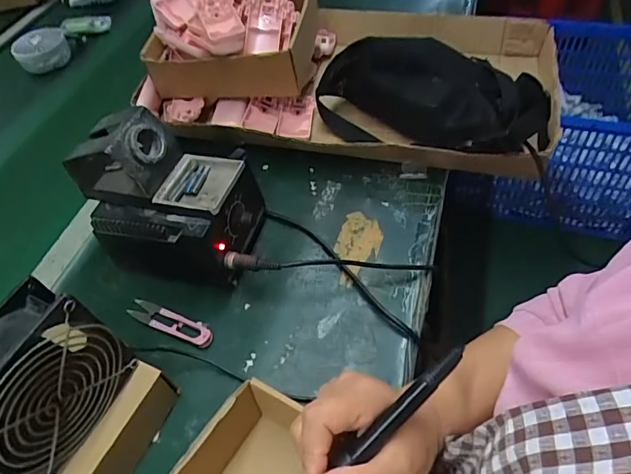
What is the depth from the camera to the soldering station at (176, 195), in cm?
49.3
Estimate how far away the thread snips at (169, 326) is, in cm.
48.8
